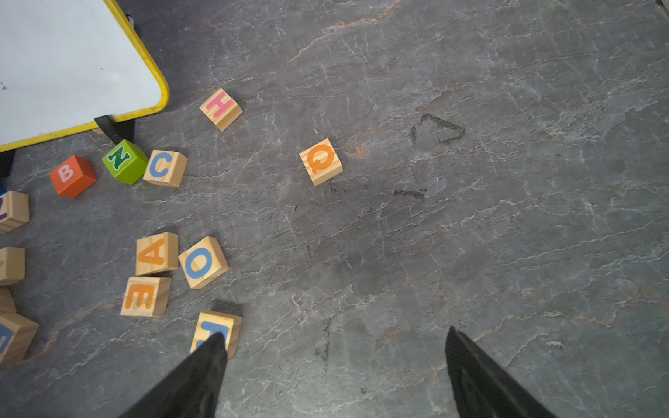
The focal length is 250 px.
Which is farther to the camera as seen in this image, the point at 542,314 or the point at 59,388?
the point at 59,388

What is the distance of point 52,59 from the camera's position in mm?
211

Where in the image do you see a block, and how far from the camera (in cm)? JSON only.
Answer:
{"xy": [156, 254], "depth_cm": 21.8}

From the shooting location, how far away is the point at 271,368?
196mm

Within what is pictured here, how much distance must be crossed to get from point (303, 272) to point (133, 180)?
0.20 m

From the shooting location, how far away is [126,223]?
0.808ft

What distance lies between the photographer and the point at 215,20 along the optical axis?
0.31 m

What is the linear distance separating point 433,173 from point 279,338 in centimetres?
18.6

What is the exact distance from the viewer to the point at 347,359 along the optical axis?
0.19 meters

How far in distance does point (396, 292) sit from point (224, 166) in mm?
197

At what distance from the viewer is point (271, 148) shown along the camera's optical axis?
250mm

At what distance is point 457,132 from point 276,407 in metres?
0.26

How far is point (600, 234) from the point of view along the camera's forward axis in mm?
195

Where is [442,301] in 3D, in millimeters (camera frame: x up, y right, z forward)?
(-68, 85, 195)

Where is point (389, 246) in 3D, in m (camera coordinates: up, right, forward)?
(-0.030, 0.047, 0.211)

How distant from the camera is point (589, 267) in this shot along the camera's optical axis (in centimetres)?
18.9

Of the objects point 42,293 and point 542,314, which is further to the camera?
point 42,293

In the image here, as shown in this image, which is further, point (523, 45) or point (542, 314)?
point (523, 45)
